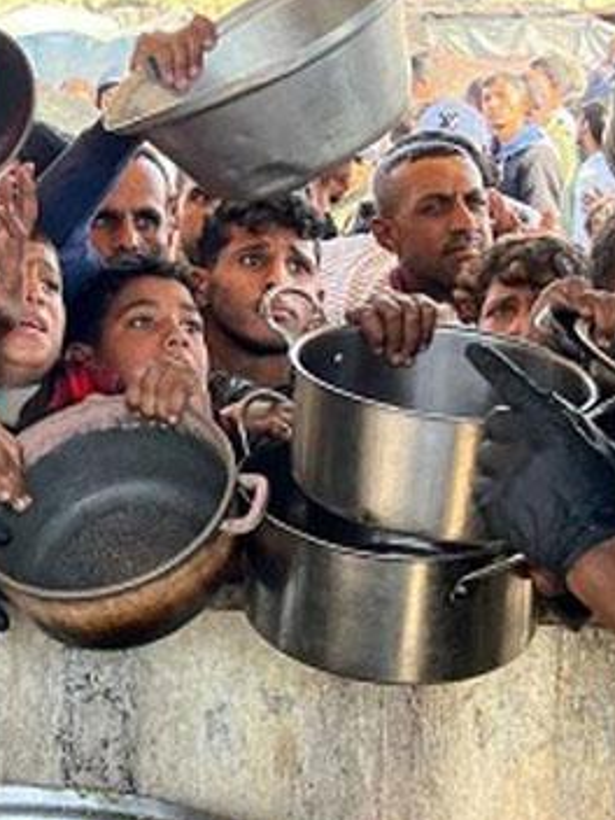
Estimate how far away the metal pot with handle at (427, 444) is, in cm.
180.5
